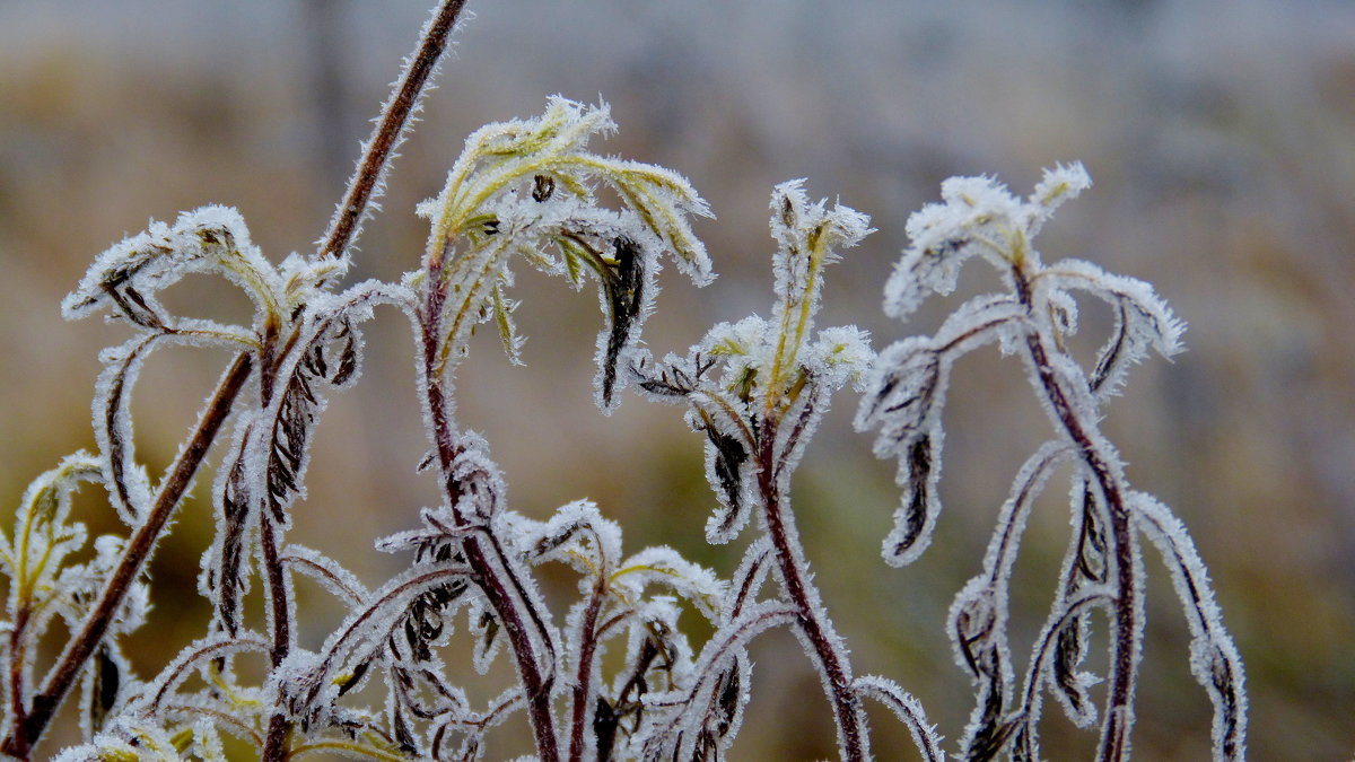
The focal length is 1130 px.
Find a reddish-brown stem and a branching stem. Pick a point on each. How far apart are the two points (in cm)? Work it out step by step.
Reddish-brown stem: at (806, 604), depth ≈ 18.2 cm
Branching stem: at (1118, 536), depth ≈ 17.1 cm
Offset across the image ≈ 4.7 cm
Depth offset = 18.2 − 17.1 = 1.1 cm
Total distance = √(offset across the image² + depth offset²) = √(4.7² + 1.1²) = 4.8 cm
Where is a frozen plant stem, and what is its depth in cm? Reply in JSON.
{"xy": [486, 543], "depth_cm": 17.7}
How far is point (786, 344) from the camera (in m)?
0.191
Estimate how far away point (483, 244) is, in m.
0.184
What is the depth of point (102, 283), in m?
0.188
